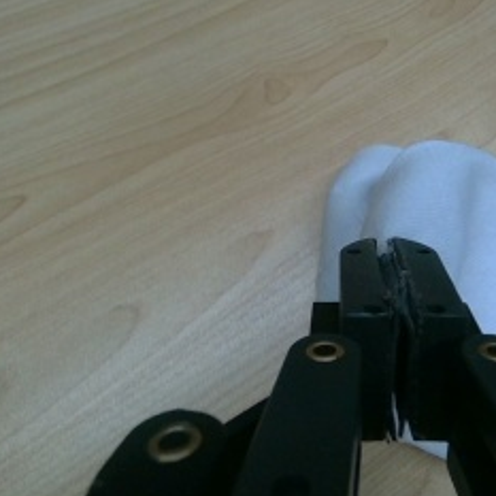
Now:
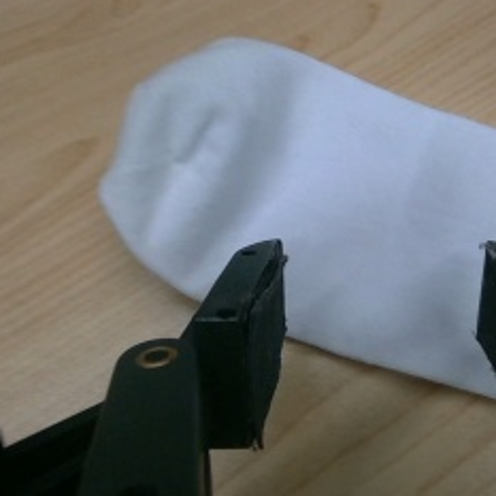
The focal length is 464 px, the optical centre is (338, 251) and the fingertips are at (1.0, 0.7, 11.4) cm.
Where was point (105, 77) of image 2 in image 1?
[269, 168]
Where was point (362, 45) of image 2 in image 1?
out of view
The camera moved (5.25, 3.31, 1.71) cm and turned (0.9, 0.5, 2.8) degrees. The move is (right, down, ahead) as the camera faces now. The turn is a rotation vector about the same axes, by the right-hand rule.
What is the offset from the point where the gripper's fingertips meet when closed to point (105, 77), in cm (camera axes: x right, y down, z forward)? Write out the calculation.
Match in image 1: (269, 168)
Lens distortion: small
Corrected for the turn = (269, 168) rotated by (-0.9, -0.5, -2.8) degrees = (261, 179)
Parallax in x = 261 − 105 = 156 px
Pixels from centre = 261 − 338 = -77 px
Depth = (focal length × move right − pixels from centre × move ahead) / parallax = (464 × 5.25 − (-77) × 1.71) / 156 = (2436 − (-131.67)) / 156 = 2567.67 / 156 = 16.5 cm
Right of the camera ≈ -8.4 cm
Down from the camera ≈ -6.3 cm
From the fingertips = (right, down, depth) − fingertips = (-8.4, -6.3, 16.5) − (1.0, 0.7, 11.4) = (-9.4, -7.0, 5.1) cm
Would the fingertips close on that exact spot? no
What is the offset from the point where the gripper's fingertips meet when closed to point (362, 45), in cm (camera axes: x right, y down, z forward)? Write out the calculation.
Match in image 1: out of view, so can't triangulate
Depth ≈ 17.1 cm
Right of the camera = (x − centre x) × depth / focal length = (362 − 338) × 17.1 / 464 = 0.9 cm
Down from the camera = (y − centre y) × depth / focal length = (45 − 251) × 17.1 / 464 = -7.6 cm
From the fingertips = (right, down, depth) − fingertips = (0.9, -7.6, 17.1) − (1.0, 0.7, 11.4) = (-0.1, -8.3, 5.7) cm
Would the fingertips close on that exact spot? no
